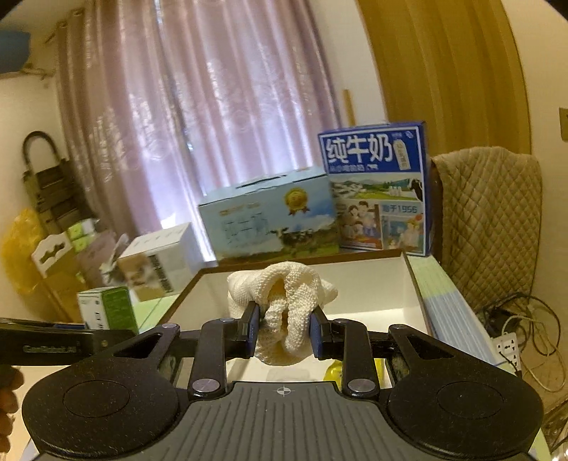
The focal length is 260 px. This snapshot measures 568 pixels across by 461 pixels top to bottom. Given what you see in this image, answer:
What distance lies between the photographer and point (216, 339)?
0.271 ft

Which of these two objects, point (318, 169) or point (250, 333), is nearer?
point (250, 333)

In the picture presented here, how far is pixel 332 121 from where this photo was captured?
4.148 feet

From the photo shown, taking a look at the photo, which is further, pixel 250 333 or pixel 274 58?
pixel 274 58

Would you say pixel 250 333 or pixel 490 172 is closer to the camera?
pixel 250 333

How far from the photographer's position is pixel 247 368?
14.78 inches

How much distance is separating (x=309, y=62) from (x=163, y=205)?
3.964ft

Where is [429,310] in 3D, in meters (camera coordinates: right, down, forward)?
(0.244, 0.108, 0.388)

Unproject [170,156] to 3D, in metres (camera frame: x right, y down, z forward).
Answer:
(-0.673, -0.533, 1.427)

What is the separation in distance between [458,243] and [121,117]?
72.49 inches

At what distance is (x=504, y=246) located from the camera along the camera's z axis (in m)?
0.572

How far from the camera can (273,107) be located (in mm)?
1291

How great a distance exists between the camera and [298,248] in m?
0.575

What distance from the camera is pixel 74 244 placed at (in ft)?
3.981

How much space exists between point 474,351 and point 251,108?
1438mm

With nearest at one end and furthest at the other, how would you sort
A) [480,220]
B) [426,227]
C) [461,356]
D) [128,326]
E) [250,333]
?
[461,356], [250,333], [128,326], [426,227], [480,220]

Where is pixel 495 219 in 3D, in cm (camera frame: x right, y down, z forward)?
(57.7, -7.2, 55.2)

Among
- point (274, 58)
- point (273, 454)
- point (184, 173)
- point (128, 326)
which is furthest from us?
point (184, 173)

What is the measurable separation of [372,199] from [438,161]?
0.663 ft

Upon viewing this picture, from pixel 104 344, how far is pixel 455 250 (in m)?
0.720

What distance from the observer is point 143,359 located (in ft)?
0.206

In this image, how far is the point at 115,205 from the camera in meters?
1.585

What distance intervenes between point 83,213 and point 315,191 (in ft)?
6.272
